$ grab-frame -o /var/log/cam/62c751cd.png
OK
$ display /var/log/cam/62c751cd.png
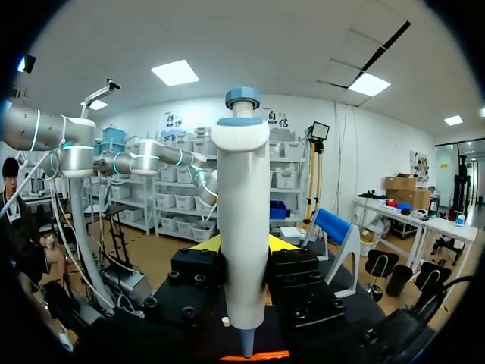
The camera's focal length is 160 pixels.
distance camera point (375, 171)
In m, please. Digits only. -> 2.53
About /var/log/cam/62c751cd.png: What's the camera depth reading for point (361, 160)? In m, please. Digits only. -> 2.55
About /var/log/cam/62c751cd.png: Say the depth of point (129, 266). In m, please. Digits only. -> 1.24
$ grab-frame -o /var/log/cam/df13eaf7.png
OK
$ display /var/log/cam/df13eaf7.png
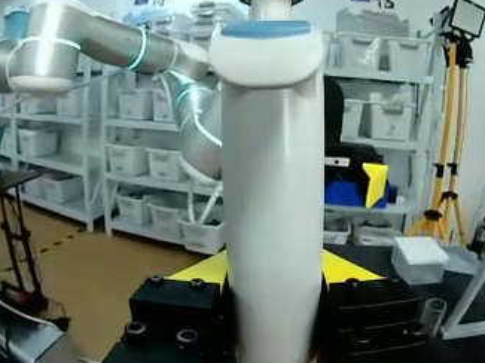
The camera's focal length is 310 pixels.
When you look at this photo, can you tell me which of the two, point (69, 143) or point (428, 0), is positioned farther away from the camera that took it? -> point (69, 143)
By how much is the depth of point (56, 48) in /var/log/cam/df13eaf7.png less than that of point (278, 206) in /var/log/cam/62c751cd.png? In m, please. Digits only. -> 1.96
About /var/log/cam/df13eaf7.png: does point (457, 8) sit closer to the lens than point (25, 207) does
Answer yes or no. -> Yes
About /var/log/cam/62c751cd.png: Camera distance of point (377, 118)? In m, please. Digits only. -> 2.48
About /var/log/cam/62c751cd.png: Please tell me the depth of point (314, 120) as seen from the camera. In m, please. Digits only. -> 2.61
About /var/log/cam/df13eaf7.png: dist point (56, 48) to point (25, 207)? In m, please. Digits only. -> 3.10
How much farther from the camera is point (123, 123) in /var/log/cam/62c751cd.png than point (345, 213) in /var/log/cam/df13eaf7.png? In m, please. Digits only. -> 0.63
